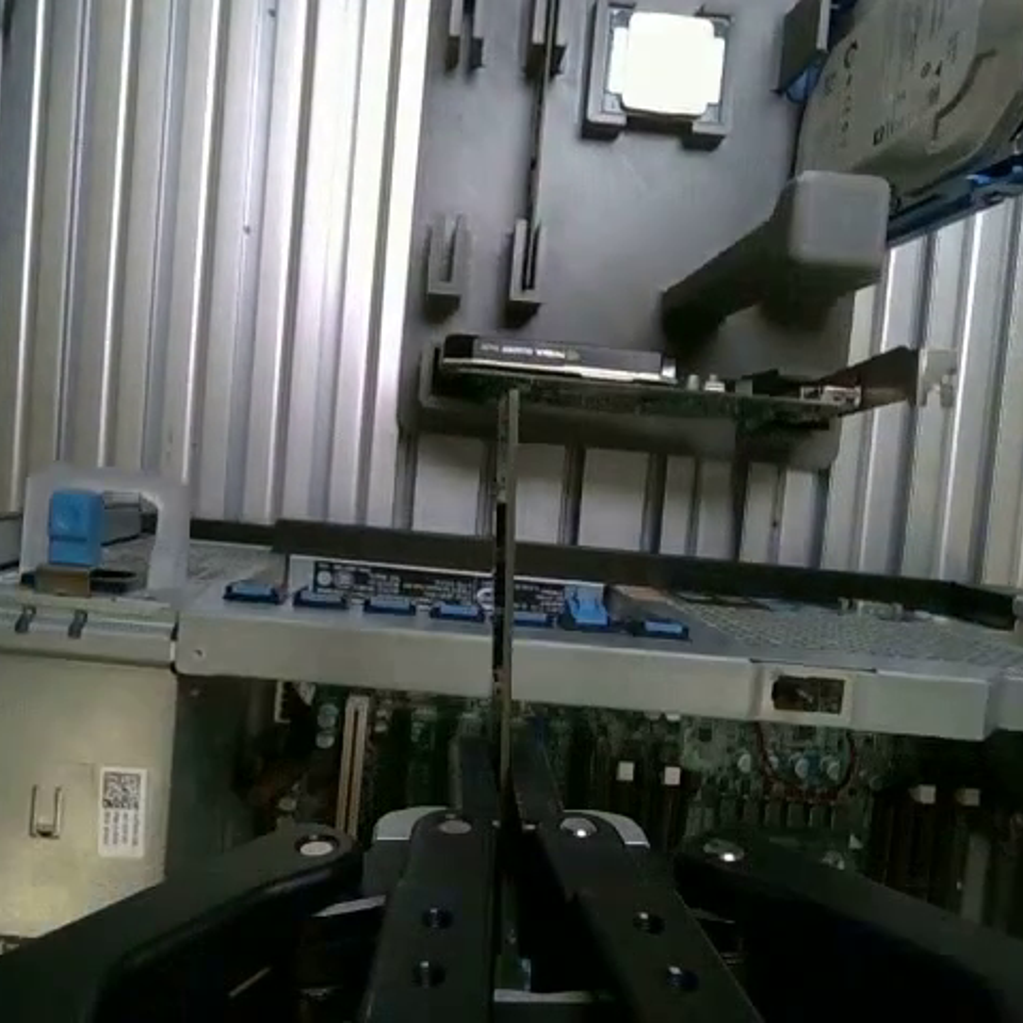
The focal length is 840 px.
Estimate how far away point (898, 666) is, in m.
0.237
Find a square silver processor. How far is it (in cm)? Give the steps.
Position in the image: (668, 58)
Endpoints: (611, 59), (723, 72)
Apparent span = √((723 − 611)² + (72 − 59)²) = 113 px
Physical span ≈ 5.0 cm
Depth = focal length × physical span ÷ apparent span = 840 × 5.0 ÷ 113 = 37.2 cm
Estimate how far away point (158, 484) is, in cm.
25.8
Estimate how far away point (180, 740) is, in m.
0.237
